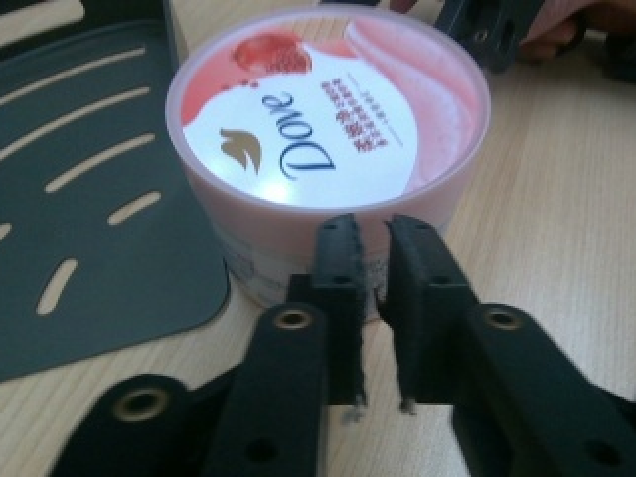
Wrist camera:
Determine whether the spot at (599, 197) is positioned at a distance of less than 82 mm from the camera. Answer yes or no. No.
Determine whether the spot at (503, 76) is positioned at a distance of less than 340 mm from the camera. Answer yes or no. Yes.
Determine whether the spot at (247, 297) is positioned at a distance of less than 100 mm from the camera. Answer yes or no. No.
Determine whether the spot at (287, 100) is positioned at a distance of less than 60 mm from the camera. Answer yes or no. No.
